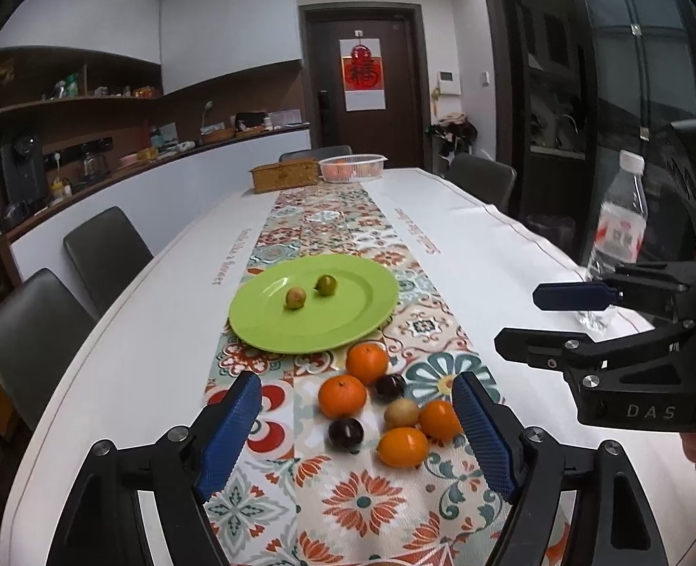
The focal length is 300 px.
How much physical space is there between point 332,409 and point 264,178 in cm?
101.3

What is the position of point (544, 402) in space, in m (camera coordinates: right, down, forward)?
(0.181, 0.108, 0.214)

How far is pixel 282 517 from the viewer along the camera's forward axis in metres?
0.159

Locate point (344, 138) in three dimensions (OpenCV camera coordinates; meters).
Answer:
(-0.036, -1.203, 2.271)

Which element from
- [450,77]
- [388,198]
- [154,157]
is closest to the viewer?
[388,198]

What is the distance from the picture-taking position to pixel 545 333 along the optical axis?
0.114m

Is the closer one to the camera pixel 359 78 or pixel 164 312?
pixel 164 312

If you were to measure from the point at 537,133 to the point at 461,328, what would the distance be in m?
2.742

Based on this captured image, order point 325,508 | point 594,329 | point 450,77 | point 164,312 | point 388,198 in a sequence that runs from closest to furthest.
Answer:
point 325,508, point 594,329, point 164,312, point 388,198, point 450,77

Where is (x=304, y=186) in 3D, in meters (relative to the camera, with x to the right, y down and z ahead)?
(-0.164, -0.365, 1.074)

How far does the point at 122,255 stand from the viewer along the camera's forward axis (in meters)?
0.902

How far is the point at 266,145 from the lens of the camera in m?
1.822

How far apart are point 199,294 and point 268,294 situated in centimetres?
14.1

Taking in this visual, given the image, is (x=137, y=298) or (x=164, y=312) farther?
(x=137, y=298)

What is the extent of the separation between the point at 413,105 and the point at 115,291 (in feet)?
8.087

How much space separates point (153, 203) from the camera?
51.23 inches

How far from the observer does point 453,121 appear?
1904mm

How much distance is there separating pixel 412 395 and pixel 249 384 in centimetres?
18.3

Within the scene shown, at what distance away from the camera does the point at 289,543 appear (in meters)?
0.141

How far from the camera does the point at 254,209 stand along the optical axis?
2.873ft

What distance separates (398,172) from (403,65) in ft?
5.333

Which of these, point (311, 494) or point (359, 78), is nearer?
point (311, 494)

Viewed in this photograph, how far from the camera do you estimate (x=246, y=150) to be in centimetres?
181.4
